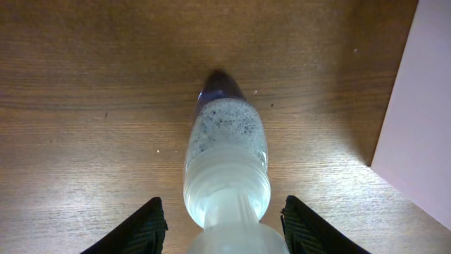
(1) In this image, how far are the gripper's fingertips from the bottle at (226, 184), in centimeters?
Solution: 1.4 cm
